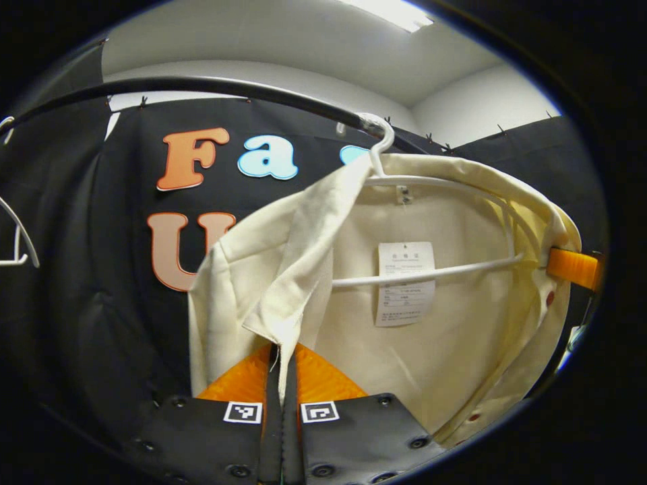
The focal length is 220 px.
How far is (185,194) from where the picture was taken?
0.601 meters

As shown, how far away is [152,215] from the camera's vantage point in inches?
21.90

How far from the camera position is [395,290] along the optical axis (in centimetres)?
19.1

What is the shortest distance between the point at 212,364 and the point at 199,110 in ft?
3.366

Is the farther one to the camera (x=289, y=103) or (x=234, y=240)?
(x=234, y=240)

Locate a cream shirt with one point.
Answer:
(457,350)

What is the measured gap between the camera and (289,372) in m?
0.095

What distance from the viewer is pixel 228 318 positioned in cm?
16.6

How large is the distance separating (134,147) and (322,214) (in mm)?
923

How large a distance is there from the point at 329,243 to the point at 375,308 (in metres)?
0.096

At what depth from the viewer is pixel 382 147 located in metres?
0.188

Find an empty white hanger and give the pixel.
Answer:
(9,209)

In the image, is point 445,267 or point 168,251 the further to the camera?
point 168,251

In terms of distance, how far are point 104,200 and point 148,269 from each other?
14.09 inches

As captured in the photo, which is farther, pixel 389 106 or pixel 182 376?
pixel 389 106

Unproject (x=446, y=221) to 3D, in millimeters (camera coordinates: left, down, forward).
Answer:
(-133, -25, 204)

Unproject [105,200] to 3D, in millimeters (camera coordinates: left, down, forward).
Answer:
(777, -187, 467)

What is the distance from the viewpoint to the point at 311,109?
161 millimetres

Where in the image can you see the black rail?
(228, 87)

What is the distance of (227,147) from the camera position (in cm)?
68.5
